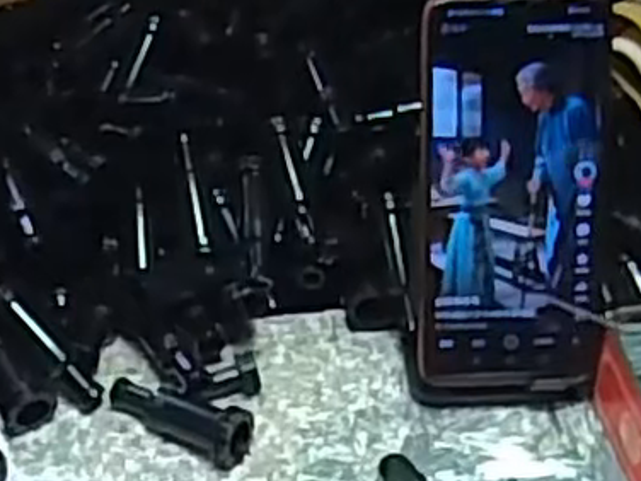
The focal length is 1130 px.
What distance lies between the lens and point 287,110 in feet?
1.89

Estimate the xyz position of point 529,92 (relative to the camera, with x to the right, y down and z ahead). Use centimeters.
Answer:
(8.7, -6.2, 47.3)

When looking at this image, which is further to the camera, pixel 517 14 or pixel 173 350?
pixel 173 350

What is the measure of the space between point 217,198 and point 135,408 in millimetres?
118

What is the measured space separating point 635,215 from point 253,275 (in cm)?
18.4

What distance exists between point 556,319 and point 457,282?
46 millimetres

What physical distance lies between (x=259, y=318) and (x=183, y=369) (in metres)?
0.07

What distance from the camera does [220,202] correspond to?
0.57m

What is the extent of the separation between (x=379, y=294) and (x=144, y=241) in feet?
0.39

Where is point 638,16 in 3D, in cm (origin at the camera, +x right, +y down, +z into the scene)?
(16.7, -11.8, 60.0)

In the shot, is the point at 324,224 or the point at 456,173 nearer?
the point at 456,173

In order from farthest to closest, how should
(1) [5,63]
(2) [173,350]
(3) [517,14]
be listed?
(1) [5,63]
(2) [173,350]
(3) [517,14]

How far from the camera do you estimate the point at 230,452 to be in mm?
485

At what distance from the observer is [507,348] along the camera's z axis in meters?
0.50

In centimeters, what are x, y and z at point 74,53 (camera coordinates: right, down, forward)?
(-14.3, -10.9, 64.4)

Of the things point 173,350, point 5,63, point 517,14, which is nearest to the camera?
point 517,14

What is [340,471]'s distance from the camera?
19.15 inches

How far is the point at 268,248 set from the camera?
22.02 inches

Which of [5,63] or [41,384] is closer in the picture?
[41,384]

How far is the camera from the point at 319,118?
57.6 cm

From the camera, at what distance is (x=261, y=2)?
0.62 metres

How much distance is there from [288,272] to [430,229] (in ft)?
0.35

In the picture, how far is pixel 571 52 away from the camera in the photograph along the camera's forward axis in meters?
0.47
